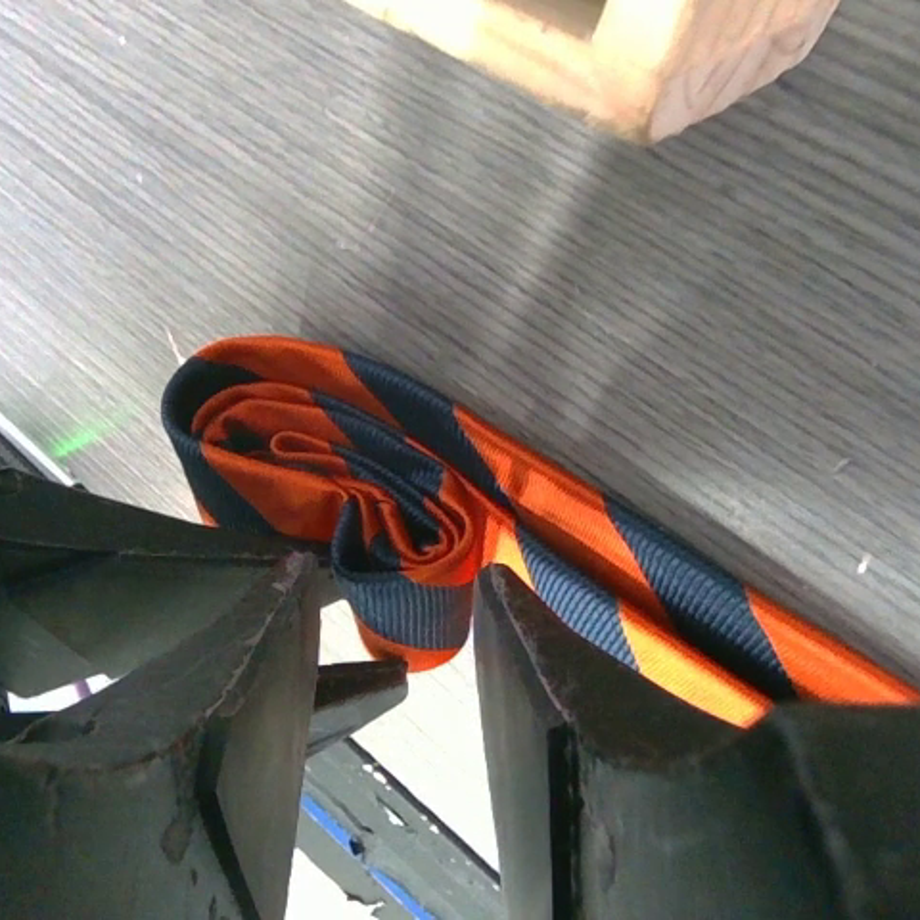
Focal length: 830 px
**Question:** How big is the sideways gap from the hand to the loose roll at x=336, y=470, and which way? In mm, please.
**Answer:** left: 12 millimetres

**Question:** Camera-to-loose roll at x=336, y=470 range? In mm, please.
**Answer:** ~170 millimetres

